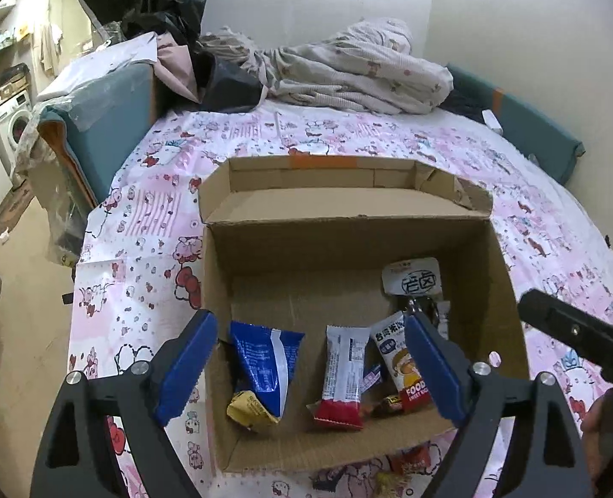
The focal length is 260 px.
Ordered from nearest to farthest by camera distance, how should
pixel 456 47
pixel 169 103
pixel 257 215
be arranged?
pixel 257 215 → pixel 169 103 → pixel 456 47

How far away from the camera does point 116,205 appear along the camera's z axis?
367 millimetres

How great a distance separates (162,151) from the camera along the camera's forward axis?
499 millimetres

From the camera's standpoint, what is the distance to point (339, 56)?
760 millimetres

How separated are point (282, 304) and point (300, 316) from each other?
2.2 centimetres

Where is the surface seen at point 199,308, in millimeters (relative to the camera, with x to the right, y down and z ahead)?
(-129, 72, 292)

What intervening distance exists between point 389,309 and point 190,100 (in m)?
0.87

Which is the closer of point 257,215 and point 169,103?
point 257,215

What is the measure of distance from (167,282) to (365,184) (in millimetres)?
312

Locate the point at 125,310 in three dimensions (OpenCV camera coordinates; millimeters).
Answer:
(-232, 80, 272)

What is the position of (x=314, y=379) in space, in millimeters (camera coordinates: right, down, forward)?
(7, 130, 239)

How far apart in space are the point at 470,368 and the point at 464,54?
1685 mm

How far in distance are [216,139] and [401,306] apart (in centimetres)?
53.6

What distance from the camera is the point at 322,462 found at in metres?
0.13

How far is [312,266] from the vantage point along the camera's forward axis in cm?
28.0

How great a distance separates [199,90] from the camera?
0.73 m

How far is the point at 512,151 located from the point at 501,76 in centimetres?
48.0

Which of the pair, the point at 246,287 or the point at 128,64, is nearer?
the point at 246,287

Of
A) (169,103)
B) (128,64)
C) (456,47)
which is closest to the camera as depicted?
(128,64)

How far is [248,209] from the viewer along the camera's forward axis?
0.23 m

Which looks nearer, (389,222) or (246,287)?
(389,222)

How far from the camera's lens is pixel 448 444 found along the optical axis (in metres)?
0.20

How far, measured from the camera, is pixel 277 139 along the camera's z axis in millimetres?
595
